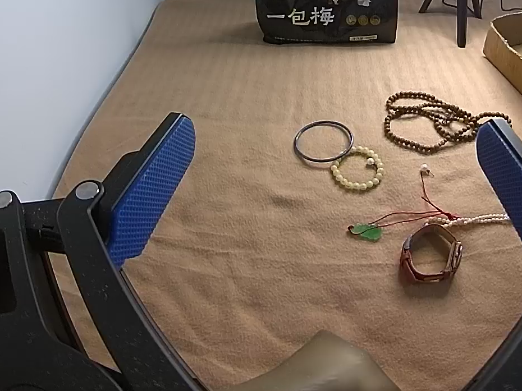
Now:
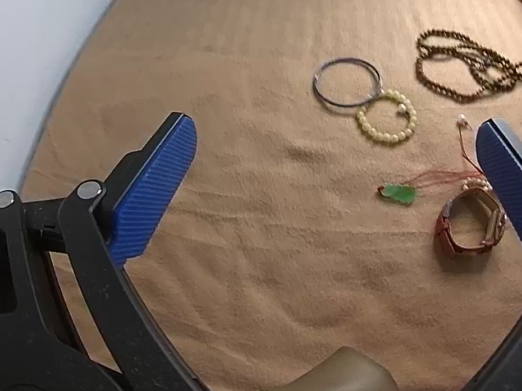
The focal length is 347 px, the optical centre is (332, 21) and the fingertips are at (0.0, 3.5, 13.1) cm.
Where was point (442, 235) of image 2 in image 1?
[404, 265]
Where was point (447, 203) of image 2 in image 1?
[408, 238]
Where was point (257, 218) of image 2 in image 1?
[245, 253]
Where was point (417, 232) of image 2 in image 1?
[383, 263]
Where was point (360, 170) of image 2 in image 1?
[333, 213]
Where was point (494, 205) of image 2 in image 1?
[452, 237]
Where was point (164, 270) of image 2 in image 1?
[164, 295]
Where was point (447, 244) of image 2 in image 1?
[408, 273]
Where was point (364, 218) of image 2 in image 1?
[336, 252]
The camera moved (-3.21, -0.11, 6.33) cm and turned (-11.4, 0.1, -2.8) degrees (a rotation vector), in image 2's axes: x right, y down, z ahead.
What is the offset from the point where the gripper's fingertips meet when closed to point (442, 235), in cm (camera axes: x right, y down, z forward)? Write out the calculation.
Same point in image 1: (404, 265)
Lens distortion: too large to triangulate
Estimated depth: about 22.9 cm
Right of the camera: about 8.9 cm
Down from the camera: about 17.3 cm
From the fingertips = (right, down, depth) - fingertips = (8.9, 17.3, 22.9) - (0.0, 3.5, 13.1) = (8.9, 13.8, 9.8) cm
Between the fingers? no
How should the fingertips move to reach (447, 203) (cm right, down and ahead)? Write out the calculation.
Same point in image 1: (408, 238)
Lens distortion: too large to triangulate
Estimated depth: about 24.5 cm
Right of the camera: about 9.5 cm
Down from the camera: about 15.0 cm
From the fingertips = (right, down, depth) - fingertips = (9.5, 15.0, 24.5) - (0.0, 3.5, 13.1) = (9.5, 11.5, 11.4) cm
Between the fingers? no
